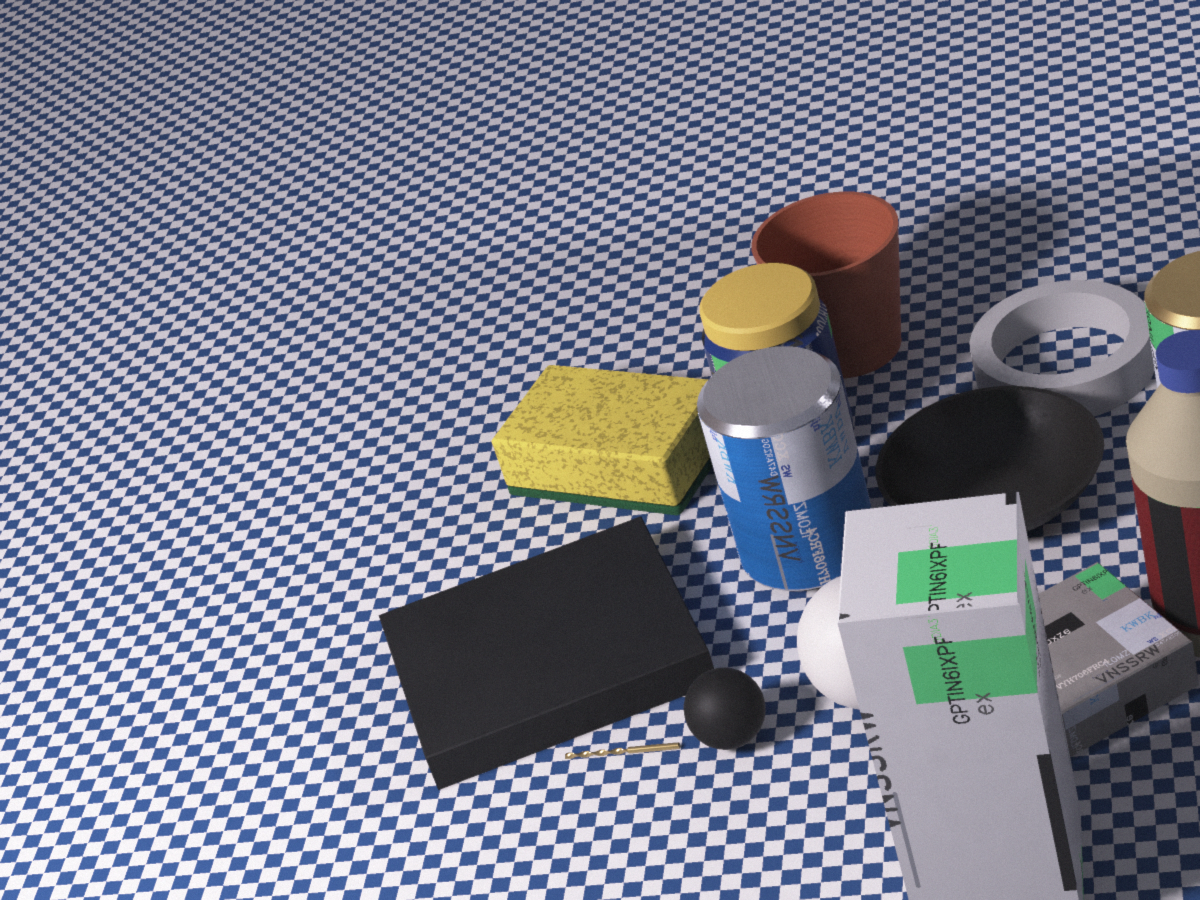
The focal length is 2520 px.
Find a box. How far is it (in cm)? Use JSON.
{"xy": [543, 651], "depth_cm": 128.6}
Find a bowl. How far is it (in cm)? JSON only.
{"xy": [994, 451], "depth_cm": 135.2}
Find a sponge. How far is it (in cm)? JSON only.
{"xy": [606, 440], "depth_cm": 138.7}
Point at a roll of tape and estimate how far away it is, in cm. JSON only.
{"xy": [1065, 312], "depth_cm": 142.7}
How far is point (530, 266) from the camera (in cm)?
162.9
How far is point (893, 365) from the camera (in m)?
1.446
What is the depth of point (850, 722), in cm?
122.4
